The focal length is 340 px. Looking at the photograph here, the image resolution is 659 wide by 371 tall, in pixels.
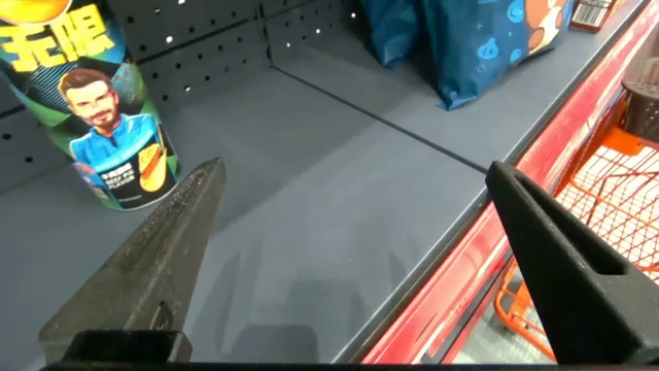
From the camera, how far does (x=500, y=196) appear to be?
0.11 m

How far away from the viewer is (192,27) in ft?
1.15

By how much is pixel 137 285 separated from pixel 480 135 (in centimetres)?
29.8

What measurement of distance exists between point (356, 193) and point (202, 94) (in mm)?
233

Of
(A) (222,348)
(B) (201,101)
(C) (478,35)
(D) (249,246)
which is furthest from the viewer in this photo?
(B) (201,101)

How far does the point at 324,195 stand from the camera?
0.872 ft

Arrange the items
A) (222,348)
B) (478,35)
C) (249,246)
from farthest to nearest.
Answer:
1. (478,35)
2. (249,246)
3. (222,348)

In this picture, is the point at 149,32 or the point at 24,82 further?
the point at 149,32

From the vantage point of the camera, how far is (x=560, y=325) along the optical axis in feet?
0.27

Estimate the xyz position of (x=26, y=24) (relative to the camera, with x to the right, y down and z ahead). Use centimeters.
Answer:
(-15.8, -8.7, 17.5)

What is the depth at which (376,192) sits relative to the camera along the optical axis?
0.27m

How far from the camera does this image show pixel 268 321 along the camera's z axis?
0.20 m

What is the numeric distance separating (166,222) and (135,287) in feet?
0.07

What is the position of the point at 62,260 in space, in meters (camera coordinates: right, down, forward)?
(-0.194, 0.051, 0.242)

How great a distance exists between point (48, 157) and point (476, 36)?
0.40 metres

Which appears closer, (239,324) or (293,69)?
(239,324)

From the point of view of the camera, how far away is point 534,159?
0.29m

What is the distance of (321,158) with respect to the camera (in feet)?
0.97

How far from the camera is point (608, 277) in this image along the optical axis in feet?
0.24

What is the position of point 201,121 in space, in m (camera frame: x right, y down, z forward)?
(-0.132, -0.071, 0.347)

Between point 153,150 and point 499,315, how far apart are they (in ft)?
3.42

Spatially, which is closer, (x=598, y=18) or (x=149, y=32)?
(x=149, y=32)

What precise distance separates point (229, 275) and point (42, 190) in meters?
0.20
